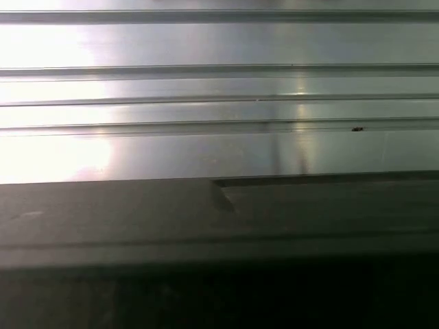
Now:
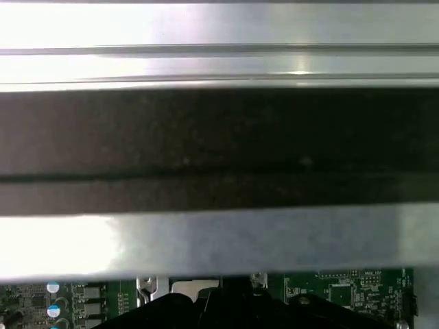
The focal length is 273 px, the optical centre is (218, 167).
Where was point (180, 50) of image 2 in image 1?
[182, 70]
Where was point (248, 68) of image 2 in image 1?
[251, 89]
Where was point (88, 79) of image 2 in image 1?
[88, 99]
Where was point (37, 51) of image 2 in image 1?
[37, 72]
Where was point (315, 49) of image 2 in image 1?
[318, 69]
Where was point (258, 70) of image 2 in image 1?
[261, 91]
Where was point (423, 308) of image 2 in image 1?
out of view
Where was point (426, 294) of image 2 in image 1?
out of view
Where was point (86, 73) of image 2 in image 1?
[86, 94]
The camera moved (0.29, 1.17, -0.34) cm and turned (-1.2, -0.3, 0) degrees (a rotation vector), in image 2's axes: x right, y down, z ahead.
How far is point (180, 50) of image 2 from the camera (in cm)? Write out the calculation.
Same point in image 1: (182, 70)
Lens distortion: small
Without the rotation = (182, 70) rotated by (1.2, 0.3, 0) degrees = (183, 64)
Disparity in y = 64 - 50 = 14 px
Pixels from centre = 64 - 167 = -103 px
Depth = (focal length * move down - pixels from centre * move ahead) / disparity = (273 * 1.17 - (-103) * (-0.34)) / 14 = (319.41 - 35.02) / 14 = 284.39 / 14 = 20.3 cm
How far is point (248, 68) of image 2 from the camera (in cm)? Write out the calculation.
Same point in image 1: (251, 89)
Lens distortion: small
Without the rotation = (251, 89) rotated by (1.2, 0.3, 0) degrees = (253, 83)
Disparity in y = 83 - 68 = 15 px
Pixels from centre = 83 - 167 = -84 px
Depth = (focal length * move down - pixels from centre * move ahead) / disparity = (273 * 1.17 - (-84) * (-0.34)) / 15 = (319.41 - 28.56) / 15 = 290.85 / 15 = 19.4 cm
